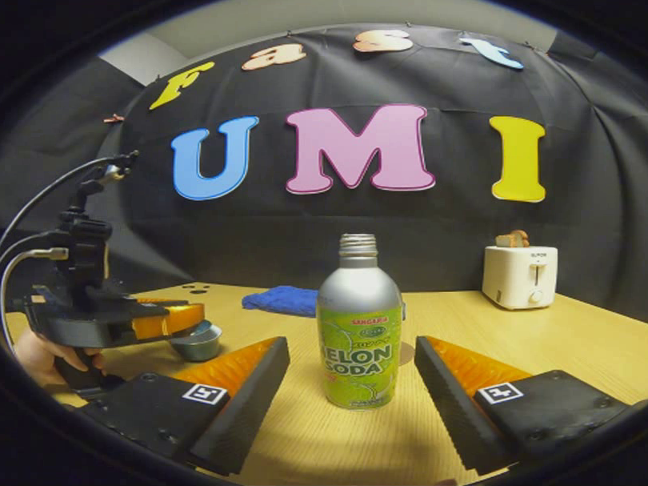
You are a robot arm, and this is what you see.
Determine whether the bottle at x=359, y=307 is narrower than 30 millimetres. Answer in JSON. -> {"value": false}
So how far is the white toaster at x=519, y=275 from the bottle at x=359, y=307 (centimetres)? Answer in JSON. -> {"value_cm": 47.9}
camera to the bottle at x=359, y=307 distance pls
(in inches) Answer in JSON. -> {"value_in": 7.0}
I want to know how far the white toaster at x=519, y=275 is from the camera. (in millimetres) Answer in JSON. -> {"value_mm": 483}
